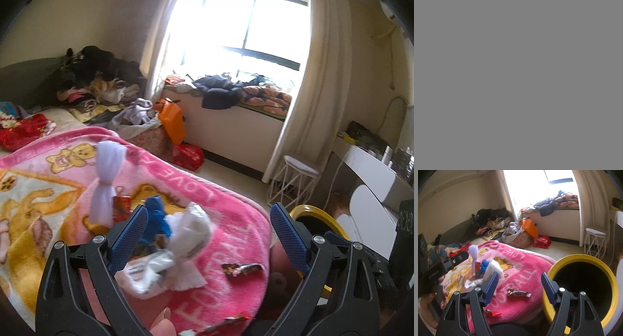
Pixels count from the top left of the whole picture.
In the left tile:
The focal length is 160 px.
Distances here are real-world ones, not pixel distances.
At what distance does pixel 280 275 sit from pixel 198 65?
7.997 ft

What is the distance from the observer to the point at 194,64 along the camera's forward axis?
2.04 m

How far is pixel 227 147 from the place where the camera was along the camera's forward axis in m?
1.60

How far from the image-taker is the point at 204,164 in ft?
5.35

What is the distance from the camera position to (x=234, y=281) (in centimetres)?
20.1

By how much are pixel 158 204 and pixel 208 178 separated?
1.21 metres

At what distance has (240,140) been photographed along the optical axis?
4.967 ft

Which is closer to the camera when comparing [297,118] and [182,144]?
[297,118]

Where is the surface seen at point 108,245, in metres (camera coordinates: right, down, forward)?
(-0.052, 0.042, 0.064)

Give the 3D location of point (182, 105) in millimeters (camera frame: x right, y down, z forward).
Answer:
(-261, -645, 1630)

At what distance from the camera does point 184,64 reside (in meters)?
1.98

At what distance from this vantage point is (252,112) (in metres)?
1.37

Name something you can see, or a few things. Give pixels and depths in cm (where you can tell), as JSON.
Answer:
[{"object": "orange bag", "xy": [172, 122], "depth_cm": 141.6}, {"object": "dark candy wrapper", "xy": [242, 269], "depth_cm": 21.4}, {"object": "yellow-rimmed black bin", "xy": [318, 214], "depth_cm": 34.5}, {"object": "white wire stool", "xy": [301, 165]}, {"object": "red bag", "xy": [188, 155], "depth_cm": 148.1}, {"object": "blue scrap", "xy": [155, 220], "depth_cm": 20.3}]

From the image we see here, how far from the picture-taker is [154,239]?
195 millimetres

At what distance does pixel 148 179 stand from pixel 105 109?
1392 mm

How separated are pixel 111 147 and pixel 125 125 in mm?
1229

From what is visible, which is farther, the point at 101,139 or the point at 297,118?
the point at 297,118

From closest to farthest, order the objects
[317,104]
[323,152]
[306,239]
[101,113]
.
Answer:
1. [306,239]
2. [317,104]
3. [323,152]
4. [101,113]
